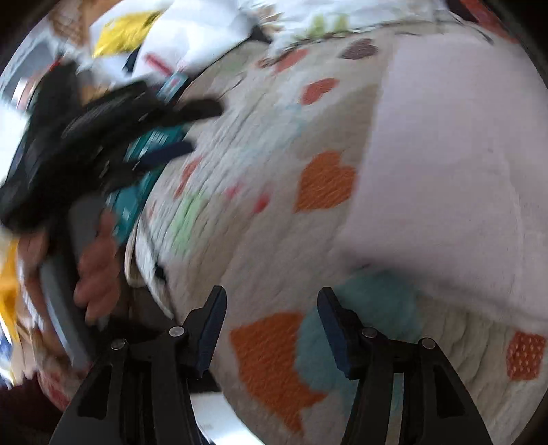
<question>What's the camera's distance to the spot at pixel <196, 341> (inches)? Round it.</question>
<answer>3in</answer>
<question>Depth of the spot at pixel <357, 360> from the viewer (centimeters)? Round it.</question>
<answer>6cm</answer>
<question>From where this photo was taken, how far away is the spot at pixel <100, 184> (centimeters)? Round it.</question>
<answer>14cm</answer>
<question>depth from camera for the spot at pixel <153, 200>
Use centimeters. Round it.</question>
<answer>41cm</answer>
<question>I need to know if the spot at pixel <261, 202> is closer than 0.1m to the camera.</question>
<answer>No</answer>
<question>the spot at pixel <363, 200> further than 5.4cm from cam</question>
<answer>Yes</answer>
